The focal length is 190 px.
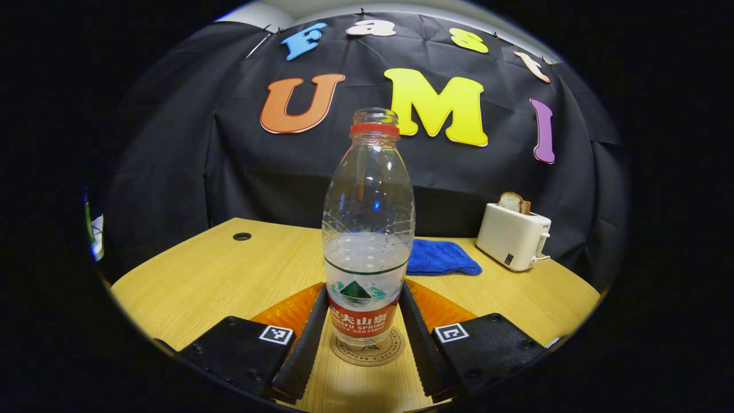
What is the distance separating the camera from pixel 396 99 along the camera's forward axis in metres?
0.43

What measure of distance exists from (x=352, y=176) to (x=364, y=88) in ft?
1.76

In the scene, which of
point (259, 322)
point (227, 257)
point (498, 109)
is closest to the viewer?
point (259, 322)

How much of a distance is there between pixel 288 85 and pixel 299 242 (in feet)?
1.97

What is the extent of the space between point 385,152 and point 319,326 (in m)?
0.12

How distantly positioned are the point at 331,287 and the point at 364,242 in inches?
1.75

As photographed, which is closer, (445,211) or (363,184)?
(363,184)

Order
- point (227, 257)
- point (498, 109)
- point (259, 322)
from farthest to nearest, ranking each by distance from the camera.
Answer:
1. point (498, 109)
2. point (227, 257)
3. point (259, 322)

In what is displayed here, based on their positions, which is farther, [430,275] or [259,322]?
[430,275]

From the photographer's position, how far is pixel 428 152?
1.481 ft

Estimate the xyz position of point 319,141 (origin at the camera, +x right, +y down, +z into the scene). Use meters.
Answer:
(-0.129, -0.216, 0.465)

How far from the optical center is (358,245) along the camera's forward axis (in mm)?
91

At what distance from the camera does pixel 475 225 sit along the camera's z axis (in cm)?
50.1

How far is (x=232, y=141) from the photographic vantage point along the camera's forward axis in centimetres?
47.0

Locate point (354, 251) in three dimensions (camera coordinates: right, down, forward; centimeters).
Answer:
(-0.6, 2.4, 9.2)

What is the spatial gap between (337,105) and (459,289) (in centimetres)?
59.7

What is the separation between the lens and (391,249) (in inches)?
3.70

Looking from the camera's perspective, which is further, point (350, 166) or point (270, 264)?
point (270, 264)

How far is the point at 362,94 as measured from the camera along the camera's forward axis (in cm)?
44.6

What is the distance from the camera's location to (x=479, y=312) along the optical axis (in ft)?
0.66

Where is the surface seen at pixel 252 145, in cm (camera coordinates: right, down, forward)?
(-36.8, -23.3, 47.4)

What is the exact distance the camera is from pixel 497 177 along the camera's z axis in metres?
0.45

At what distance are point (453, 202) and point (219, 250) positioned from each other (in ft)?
2.01
